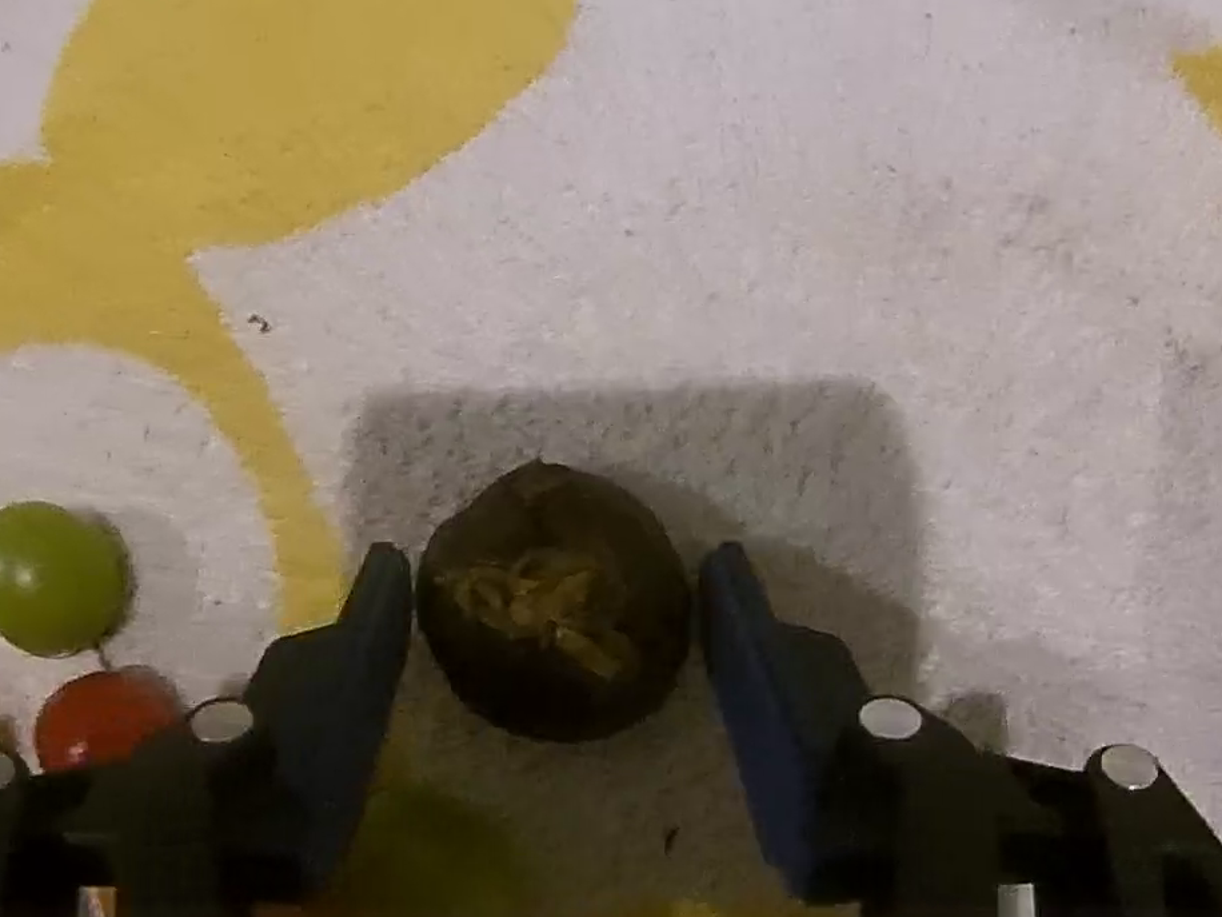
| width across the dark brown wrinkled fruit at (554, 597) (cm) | 3.7 |
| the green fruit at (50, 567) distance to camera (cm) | 12.3 |
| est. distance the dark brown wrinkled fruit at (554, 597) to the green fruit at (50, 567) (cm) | 9.1 |
